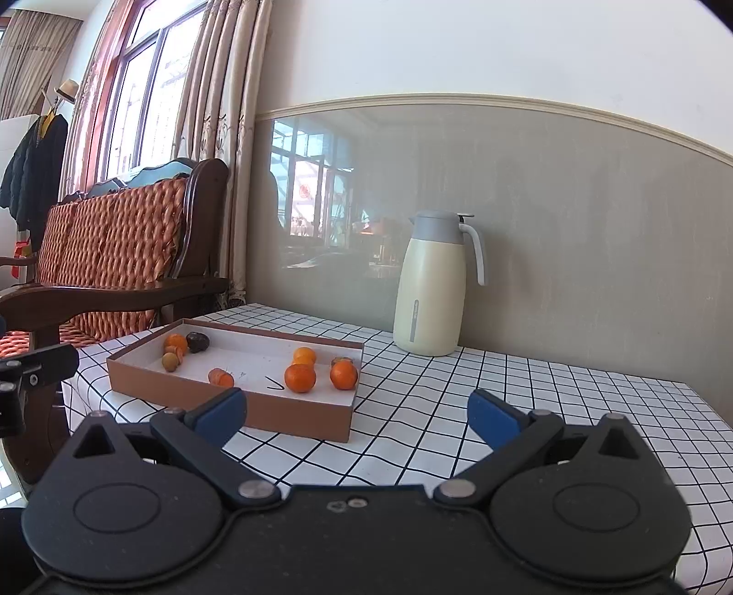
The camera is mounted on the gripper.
From the viewpoint of this photo, pixel [155, 443] is 7.4 cm away.
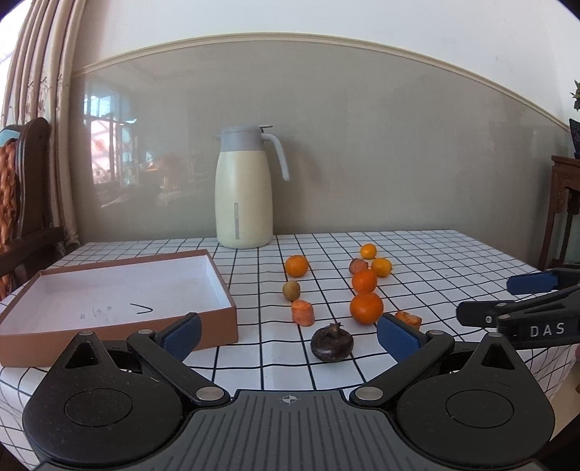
From the viewpoint of this photo, pixel [174, 224] is 70.2 cm away.
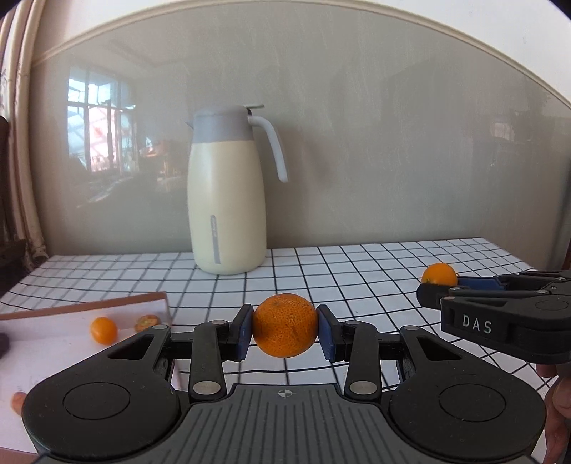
From the viewpoint of this photo, pixel [181, 160] is 49.7 cm away.
